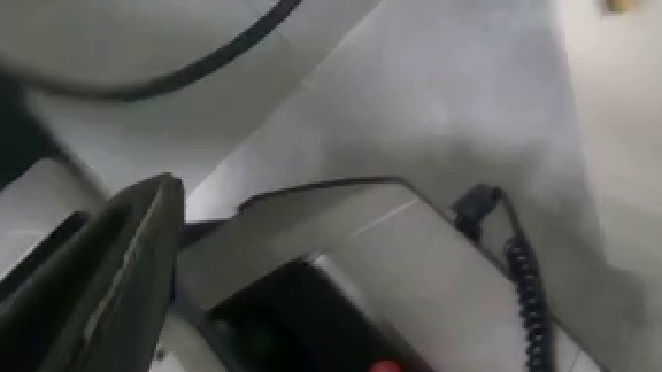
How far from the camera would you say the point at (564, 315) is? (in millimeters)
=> About 763 millimeters
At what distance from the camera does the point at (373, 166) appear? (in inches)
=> About 36.5 inches
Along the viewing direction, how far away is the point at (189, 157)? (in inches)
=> About 38.0 inches
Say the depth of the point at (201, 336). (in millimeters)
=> About 540 millimeters
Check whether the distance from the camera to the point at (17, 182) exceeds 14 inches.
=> Yes
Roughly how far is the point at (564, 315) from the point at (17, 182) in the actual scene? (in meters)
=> About 0.526 meters
